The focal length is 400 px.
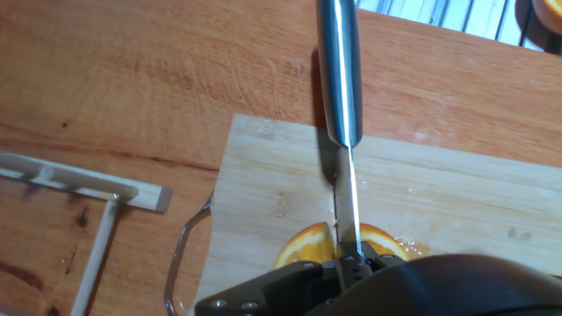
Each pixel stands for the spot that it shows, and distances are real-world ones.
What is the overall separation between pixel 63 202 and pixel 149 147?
8.4 cm

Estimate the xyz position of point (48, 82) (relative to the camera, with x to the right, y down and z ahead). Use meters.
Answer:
(-0.215, -0.069, 0.360)

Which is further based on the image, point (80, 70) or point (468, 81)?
point (80, 70)

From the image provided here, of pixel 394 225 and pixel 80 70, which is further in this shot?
pixel 80 70

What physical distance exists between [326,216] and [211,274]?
0.306 ft

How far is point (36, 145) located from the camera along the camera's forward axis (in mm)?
347

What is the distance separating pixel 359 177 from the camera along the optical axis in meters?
0.29

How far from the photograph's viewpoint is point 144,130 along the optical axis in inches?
13.33

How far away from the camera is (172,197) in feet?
1.06

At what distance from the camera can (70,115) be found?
0.35 m

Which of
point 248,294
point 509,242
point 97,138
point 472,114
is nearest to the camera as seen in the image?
point 248,294

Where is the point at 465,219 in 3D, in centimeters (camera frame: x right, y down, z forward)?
(12.4, 4.1, 27.7)

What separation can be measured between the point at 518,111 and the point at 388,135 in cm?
9.9

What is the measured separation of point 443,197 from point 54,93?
33.8 cm

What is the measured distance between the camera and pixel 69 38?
36.9 centimetres

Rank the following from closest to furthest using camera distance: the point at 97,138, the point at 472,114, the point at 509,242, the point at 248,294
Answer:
the point at 248,294 → the point at 509,242 → the point at 472,114 → the point at 97,138

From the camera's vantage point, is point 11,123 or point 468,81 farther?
point 11,123

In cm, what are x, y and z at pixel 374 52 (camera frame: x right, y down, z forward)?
(7.3, -8.9, 33.0)

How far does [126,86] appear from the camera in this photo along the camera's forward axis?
35.0 cm

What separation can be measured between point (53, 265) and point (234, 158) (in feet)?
0.56

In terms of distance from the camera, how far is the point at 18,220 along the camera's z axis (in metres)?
0.33

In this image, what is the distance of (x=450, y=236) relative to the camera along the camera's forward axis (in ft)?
0.90
